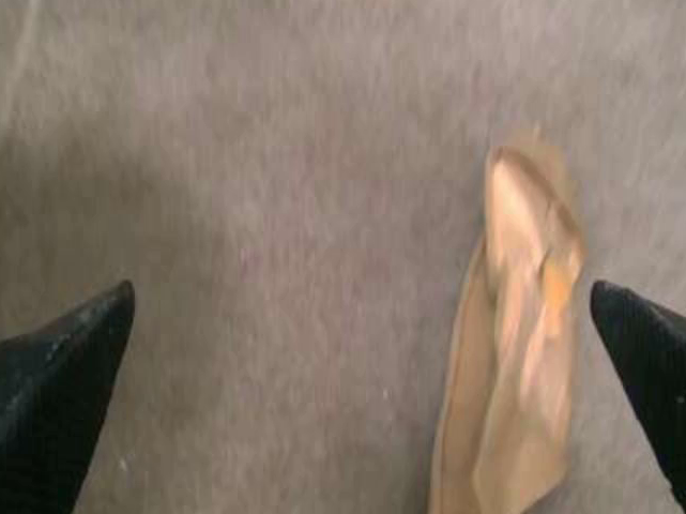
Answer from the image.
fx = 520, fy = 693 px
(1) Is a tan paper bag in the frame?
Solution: Yes.
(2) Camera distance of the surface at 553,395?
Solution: Roughly 0.273 m.
